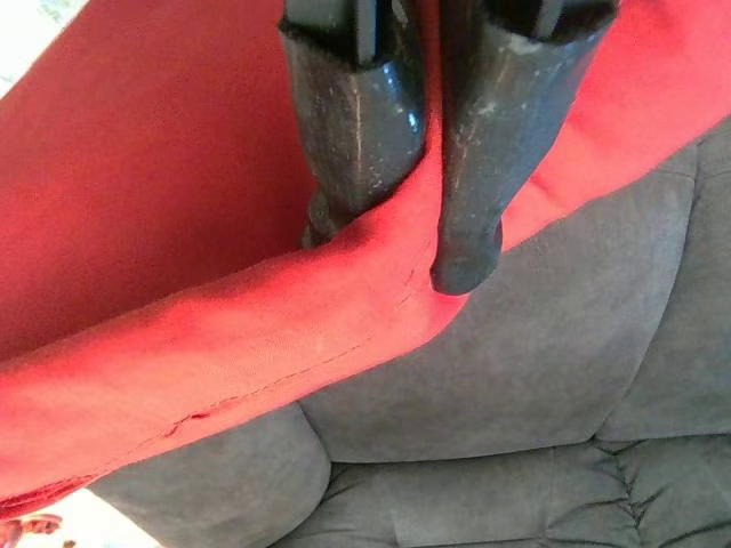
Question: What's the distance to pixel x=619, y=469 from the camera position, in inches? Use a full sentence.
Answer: Pixel x=619, y=469 has a depth from the camera of 29.9in.

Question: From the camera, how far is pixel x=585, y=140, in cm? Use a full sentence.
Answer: Along the camera's viewing axis, pixel x=585, y=140 is 9.7cm out.

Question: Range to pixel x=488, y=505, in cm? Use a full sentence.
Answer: Measured from the camera, pixel x=488, y=505 is 72.0cm away.

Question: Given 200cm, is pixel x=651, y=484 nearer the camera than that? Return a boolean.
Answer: True

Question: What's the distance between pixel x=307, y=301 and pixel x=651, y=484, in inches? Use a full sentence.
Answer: Measured in 3D, the distance from pixel x=307, y=301 to pixel x=651, y=484 is 34.8in.

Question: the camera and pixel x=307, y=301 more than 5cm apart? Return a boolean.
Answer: True

